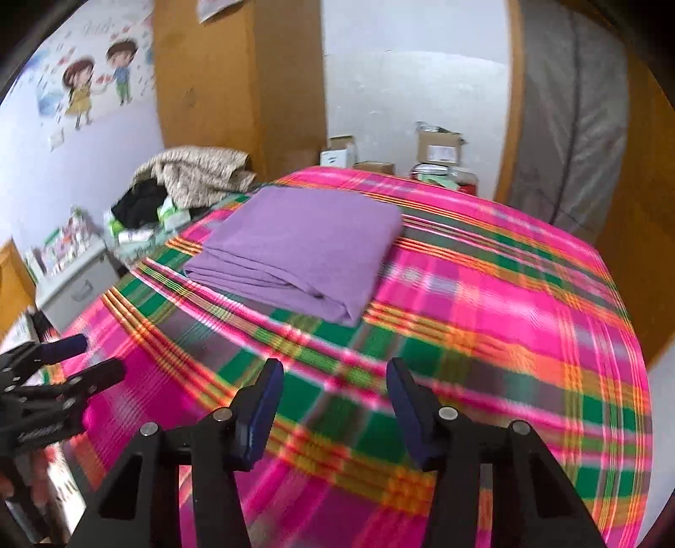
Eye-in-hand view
Judging by eye, pixel (299, 332) is 23.0 cm from the camera.
A straight line from pixel (311, 100) to pixel (165, 286) would be 123.9 cm long.
Looking through the camera, pixel (517, 362) is about 19.0 cm away.
Pixel (382, 287) sits 26.9 cm from the camera.
Relative to the camera, pixel (311, 100) sits at a depth of 103.9 cm.
Measured from the camera, the closer of pixel (165, 286) and pixel (159, 356) is pixel (159, 356).
